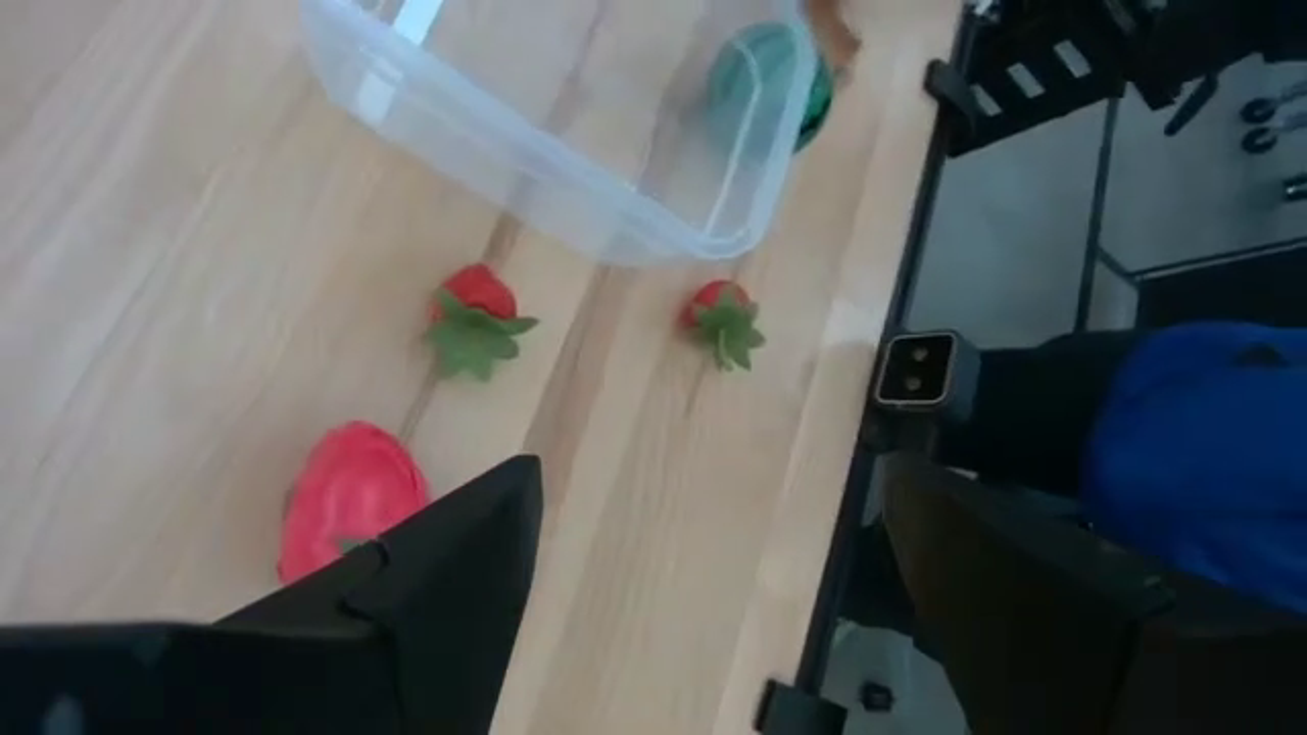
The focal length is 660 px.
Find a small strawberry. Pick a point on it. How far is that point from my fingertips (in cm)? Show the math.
Where the fingertips would meet: at (720, 489), depth ≈ 11.0 cm
Small strawberry: at (719, 315), depth ≈ 30.5 cm
Forward = object depth - fingertip depth = 30.5 - 11.0 = 19.5 cm
Right of the fingertips ≈ 1.8 cm
Down from the fingertips ≈ -4.6 cm
Straight-line distance = sqrt(forward^2 + right^2 + down^2) = sqrt(19.5^2 + 1.8^2 + (-4.6)^2) = 20.1 cm
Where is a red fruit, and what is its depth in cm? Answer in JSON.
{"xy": [360, 482], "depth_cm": 22.1}
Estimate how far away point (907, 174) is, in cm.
42.8
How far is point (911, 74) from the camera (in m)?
0.440
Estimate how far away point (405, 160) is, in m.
0.260
